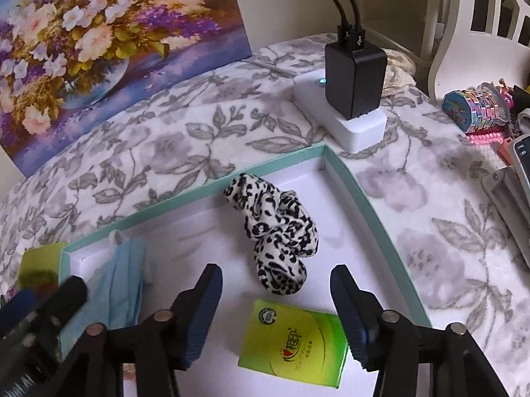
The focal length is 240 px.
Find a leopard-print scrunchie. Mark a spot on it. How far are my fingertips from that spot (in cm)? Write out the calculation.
Where the fingertips would meet: at (275, 272), depth ≈ 12.9 cm
Leopard-print scrunchie: at (283, 230), depth ≈ 14.0 cm
Ahead = object depth − fingertip depth = 14.0 − 12.9 = 1.1 cm
Right of the fingertips ≈ 0.5 cm
Down from the fingertips ≈ -2.2 cm
Straight-line distance = √(ahead² + right² + down²) = √(1.1² + 0.5² + (-2.2)²) = 2.5 cm
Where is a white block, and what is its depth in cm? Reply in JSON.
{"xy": [356, 134], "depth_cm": 20.7}
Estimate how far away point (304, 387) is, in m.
0.13
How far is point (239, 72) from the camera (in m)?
0.34
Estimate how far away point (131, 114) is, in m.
0.34
